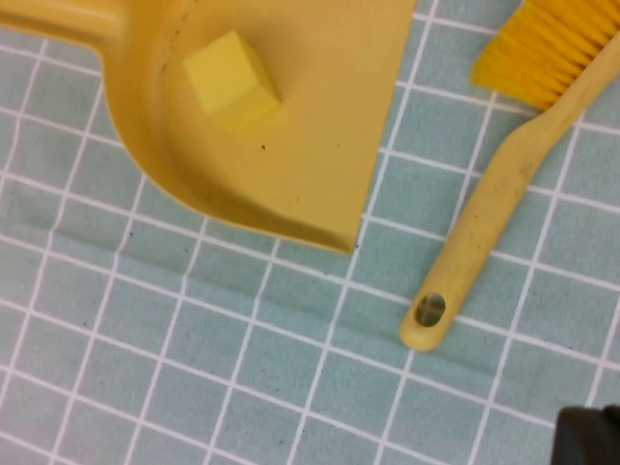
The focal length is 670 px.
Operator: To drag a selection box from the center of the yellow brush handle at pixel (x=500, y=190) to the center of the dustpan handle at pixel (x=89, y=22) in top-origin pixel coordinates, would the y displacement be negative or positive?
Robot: negative
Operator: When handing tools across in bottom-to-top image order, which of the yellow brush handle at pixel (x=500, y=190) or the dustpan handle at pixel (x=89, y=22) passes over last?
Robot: the dustpan handle
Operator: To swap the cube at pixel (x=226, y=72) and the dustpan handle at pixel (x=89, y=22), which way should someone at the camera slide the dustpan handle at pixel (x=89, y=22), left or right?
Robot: right
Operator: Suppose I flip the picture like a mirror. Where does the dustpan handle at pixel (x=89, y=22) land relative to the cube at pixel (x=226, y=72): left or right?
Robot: right
